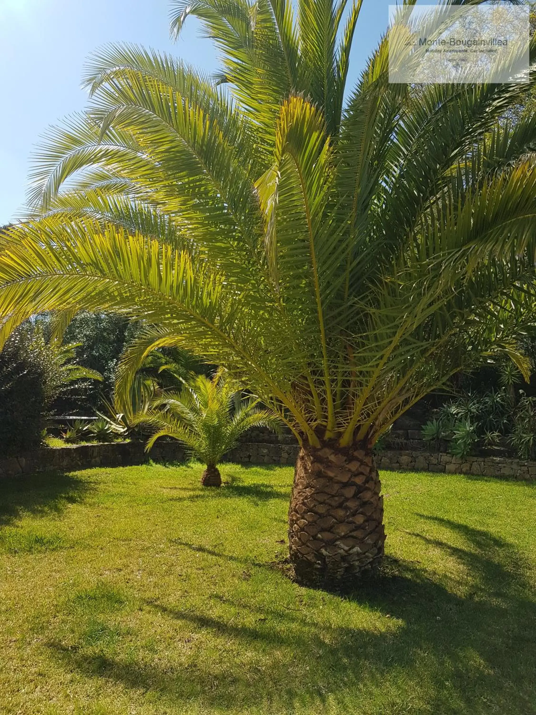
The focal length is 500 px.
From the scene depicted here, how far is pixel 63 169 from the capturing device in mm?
5465

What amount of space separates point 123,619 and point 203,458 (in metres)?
5.49

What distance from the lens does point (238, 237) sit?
4117 millimetres

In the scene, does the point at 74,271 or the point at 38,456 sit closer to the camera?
the point at 74,271

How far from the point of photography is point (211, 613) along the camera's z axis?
13.2ft

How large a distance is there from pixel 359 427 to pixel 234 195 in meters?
2.40

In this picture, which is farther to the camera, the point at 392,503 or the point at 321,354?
the point at 392,503

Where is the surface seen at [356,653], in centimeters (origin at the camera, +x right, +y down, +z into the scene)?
(61, 205, 350)

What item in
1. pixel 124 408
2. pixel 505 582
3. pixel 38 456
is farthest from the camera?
pixel 38 456

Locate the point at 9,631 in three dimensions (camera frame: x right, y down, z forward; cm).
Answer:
(-184, 195, 359)

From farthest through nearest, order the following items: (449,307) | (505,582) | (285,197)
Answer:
(505,582) → (449,307) → (285,197)

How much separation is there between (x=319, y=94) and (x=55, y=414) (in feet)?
39.6

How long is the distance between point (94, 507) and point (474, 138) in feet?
21.4

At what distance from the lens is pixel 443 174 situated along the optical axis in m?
4.23

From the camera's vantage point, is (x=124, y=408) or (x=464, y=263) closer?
(x=464, y=263)

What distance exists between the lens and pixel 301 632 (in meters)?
3.78

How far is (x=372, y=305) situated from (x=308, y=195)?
1.33 meters

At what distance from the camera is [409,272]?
157 inches

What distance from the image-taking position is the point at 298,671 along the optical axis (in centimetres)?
326

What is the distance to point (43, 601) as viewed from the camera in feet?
13.4

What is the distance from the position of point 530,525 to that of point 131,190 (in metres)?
6.78

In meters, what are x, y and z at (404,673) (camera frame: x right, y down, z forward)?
(0.88, 2.03, 3.24)

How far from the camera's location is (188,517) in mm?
7020
